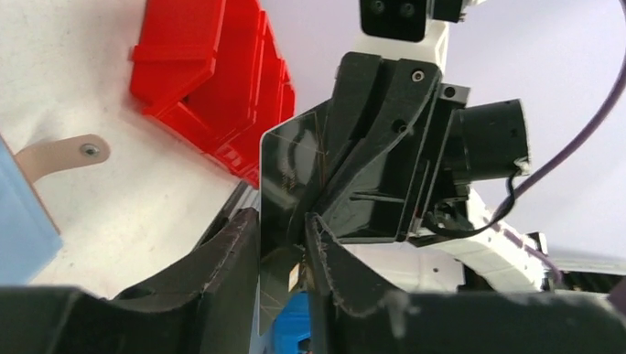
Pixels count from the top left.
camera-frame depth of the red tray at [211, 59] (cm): 32.3
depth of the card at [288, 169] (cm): 17.4
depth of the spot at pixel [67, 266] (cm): 27.6
